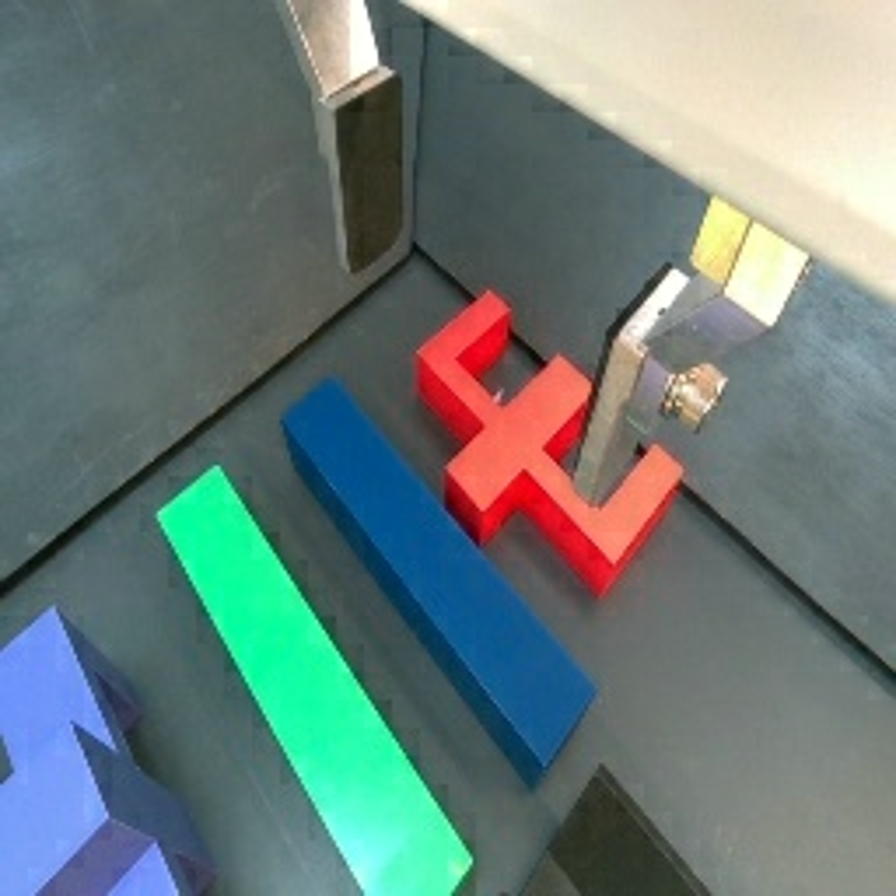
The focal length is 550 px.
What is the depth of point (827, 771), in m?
0.262
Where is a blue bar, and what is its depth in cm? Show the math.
Pixel: (439, 579)
Edges: (397, 607), (474, 548)
Size in the image = sqrt((474 - 397)^2 + (607 - 548)^2) = 97 px
Actual size ≈ 4.8 cm
Distance from the camera = focal length * actual size / size in the image = 550 * 4.8 / 97 = 27.2 cm
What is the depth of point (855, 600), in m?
0.286
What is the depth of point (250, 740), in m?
0.270
